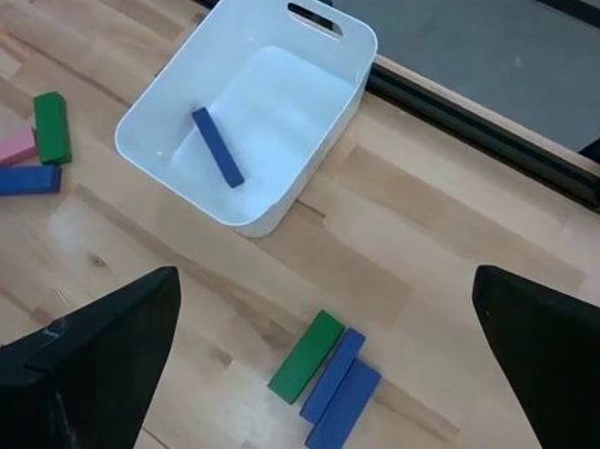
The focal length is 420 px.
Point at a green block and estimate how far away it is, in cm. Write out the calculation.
Position in the image: (317, 341)
Opposite edges: (279, 396), (334, 318)
Apparent size = sqrt((334 - 279)^2 + (396 - 318)^2) = 95 px
Physical size: about 7.4 cm
Depth = focal length * physical size / apparent size = 420 * 7.4 / 95 = 32.7 cm
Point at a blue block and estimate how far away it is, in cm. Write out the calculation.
Position in the image: (315, 406)
Opposite edges: (307, 420), (357, 332)
Apparent size = sqrt((357 - 307)^2 + (420 - 332)^2) = 101 px
Physical size: about 7.6 cm
Depth = focal length * physical size / apparent size = 420 * 7.6 / 101 = 31.6 cm
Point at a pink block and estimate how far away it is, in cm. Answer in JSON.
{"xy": [14, 150], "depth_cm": 39.8}
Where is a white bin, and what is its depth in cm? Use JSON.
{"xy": [264, 69], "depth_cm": 41.2}
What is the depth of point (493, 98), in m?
1.301
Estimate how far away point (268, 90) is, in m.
0.405
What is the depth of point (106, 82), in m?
0.429
